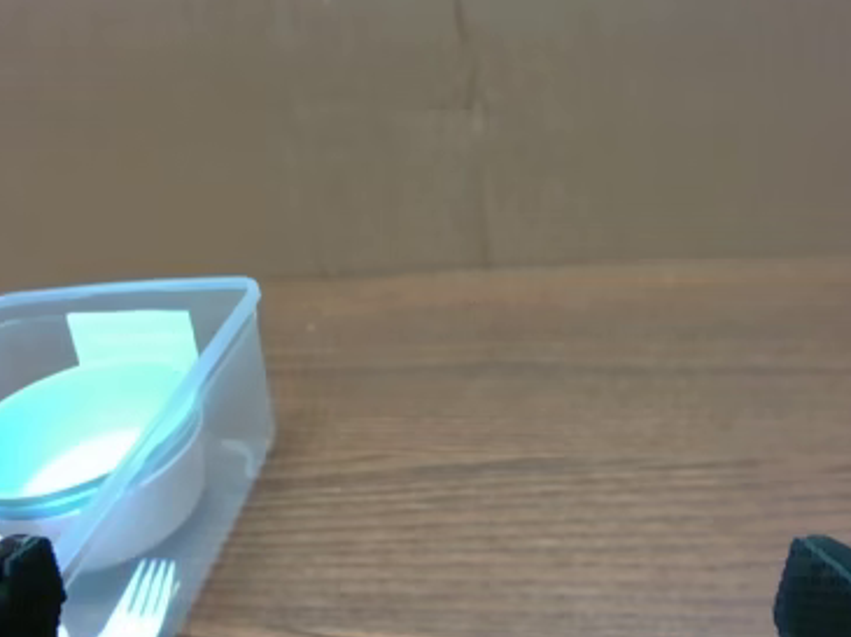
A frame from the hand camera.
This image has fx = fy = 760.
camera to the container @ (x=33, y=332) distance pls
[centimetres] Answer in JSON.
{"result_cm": 45.9}
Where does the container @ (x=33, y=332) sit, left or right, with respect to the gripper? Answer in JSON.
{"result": "left"}
